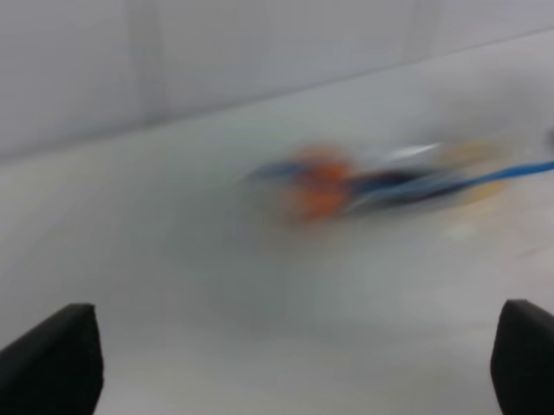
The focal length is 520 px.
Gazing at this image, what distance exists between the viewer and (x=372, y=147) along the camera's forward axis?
663 mm

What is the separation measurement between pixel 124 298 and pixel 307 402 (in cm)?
20.9

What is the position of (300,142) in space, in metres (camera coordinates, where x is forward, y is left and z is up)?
(0.680, -0.030, 0.084)

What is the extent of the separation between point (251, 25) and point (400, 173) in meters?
0.255

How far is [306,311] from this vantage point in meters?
0.506

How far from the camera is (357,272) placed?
21.08 inches

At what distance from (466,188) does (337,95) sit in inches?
9.47

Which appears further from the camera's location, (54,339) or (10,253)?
(10,253)

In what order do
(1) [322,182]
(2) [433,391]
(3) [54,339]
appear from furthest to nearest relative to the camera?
(1) [322,182]
(2) [433,391]
(3) [54,339]

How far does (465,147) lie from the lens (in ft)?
2.146

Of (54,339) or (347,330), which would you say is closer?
(54,339)

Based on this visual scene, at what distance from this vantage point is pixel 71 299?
0.525m

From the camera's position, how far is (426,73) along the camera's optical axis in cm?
78.1

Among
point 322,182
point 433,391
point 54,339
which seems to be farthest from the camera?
point 322,182

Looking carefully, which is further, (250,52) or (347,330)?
(250,52)

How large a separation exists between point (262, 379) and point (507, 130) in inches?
17.81

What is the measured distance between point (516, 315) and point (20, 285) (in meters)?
0.531

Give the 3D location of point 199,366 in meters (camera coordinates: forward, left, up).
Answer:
(0.471, 0.069, -0.142)

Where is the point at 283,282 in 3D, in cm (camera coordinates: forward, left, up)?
(53.1, -0.6, -7.6)

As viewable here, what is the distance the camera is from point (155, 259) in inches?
21.96

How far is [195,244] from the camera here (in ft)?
1.873

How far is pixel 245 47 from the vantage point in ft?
2.177

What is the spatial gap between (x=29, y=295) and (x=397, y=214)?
395 millimetres
